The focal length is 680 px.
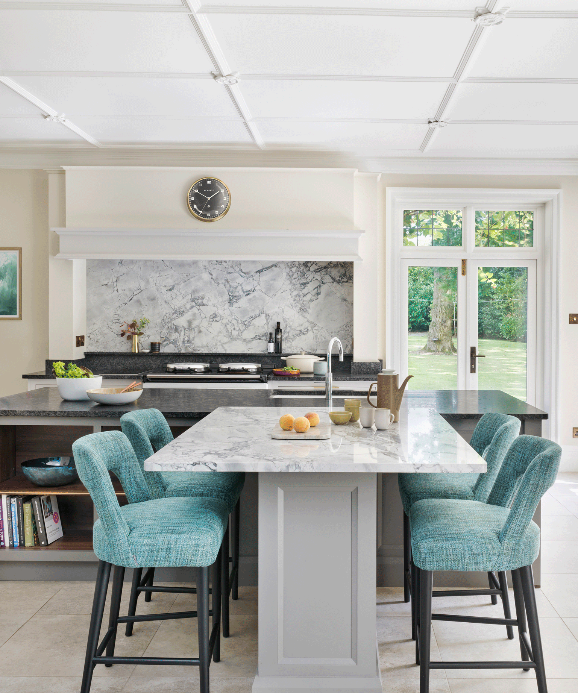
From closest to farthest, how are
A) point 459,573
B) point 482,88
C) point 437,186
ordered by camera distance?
point 459,573 < point 482,88 < point 437,186

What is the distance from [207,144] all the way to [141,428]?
341 cm

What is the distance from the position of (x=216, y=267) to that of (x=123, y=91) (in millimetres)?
2147

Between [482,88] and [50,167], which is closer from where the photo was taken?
[482,88]

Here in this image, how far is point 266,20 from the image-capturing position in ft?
10.7

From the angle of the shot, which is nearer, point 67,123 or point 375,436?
point 375,436

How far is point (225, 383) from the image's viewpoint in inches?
216

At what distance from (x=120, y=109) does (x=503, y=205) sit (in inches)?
131

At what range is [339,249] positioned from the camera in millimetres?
5498

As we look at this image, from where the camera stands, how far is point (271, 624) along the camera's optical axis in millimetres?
2134

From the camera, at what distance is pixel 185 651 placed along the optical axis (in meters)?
2.61

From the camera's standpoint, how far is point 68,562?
3365mm

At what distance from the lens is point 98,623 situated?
7.21 feet

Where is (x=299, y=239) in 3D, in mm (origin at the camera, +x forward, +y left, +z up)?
(5499, -87, 855)

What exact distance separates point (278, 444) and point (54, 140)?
4.24 m

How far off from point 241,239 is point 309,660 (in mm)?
3892

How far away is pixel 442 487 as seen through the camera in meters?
2.70

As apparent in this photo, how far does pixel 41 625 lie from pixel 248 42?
114 inches

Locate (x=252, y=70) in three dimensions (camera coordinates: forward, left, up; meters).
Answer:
(3.90, 0.20, 1.54)

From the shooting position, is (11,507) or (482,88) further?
(482,88)

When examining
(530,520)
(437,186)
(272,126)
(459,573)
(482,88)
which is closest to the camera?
(530,520)

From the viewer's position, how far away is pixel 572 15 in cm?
312

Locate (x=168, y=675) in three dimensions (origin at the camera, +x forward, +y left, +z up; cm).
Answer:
(242, 43, -118)
